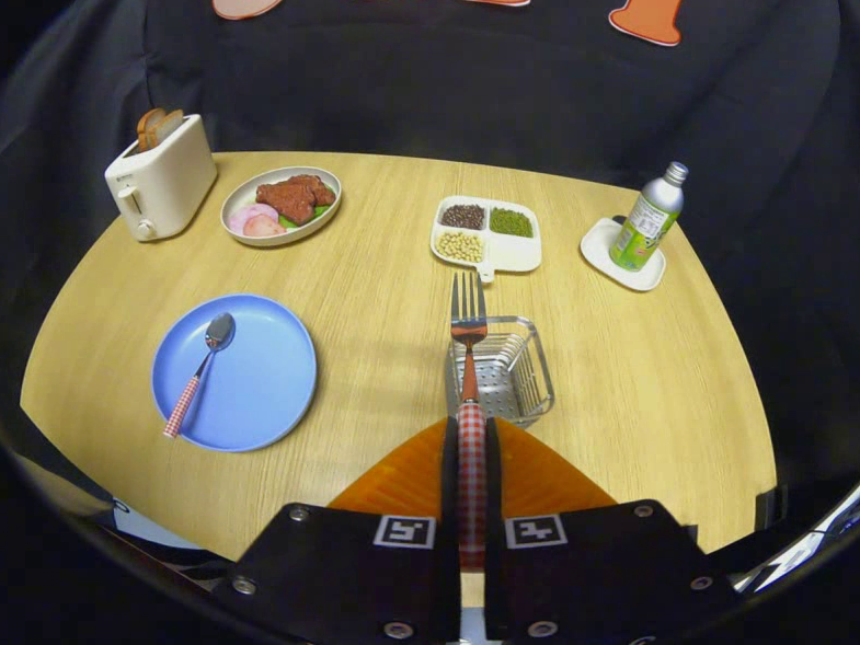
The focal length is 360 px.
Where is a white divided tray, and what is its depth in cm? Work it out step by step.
Location: (509, 252)
Edge pixels: (431, 233), (540, 248)
Apparent size = sqrt((540 - 431)^2 + (248 - 233)^2) = 110 px
Physical size: about 15.5 cm
Distance = focal length * physical size / apparent size = 360 * 15.5 / 110 = 50.7 cm
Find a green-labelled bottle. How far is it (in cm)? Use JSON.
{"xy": [655, 210], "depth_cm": 42.3}
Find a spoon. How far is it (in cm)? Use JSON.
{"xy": [222, 325], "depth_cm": 33.9}
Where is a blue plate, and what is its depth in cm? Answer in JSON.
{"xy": [251, 402], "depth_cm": 29.6}
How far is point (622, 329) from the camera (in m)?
0.435
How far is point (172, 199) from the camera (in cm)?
40.0
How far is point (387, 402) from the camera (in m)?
0.330
